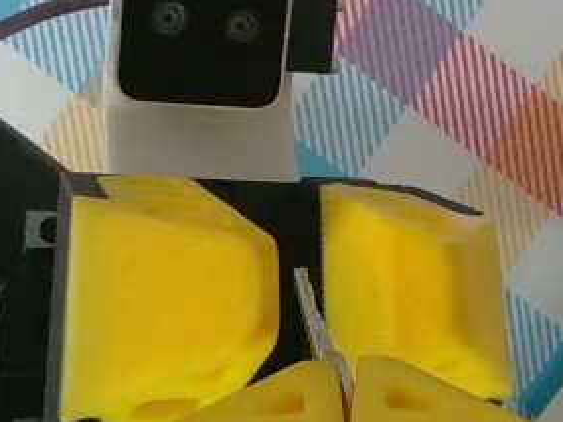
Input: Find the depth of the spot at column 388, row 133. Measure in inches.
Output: That's 29.0 inches.
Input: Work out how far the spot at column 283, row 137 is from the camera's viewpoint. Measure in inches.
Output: Somewhere near 8.1 inches.
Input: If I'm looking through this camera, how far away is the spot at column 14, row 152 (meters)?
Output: Its depth is about 0.254 meters.
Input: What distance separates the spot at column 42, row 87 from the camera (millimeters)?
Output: About 745 millimeters.
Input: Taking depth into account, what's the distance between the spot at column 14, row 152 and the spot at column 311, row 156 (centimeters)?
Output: About 50.4 centimeters, straight-line.
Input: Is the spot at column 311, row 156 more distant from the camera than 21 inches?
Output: Yes.
